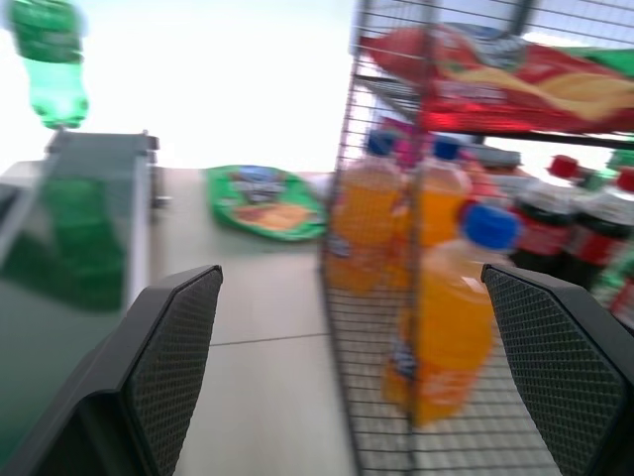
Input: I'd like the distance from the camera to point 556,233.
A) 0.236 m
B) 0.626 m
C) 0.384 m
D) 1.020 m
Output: C
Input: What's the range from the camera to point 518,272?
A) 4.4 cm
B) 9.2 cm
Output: B
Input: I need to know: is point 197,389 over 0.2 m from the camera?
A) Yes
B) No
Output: B
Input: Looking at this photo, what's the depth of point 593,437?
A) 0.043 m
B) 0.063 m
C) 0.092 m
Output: B
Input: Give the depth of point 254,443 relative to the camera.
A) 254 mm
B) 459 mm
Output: A
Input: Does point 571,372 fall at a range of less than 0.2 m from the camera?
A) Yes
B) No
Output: A
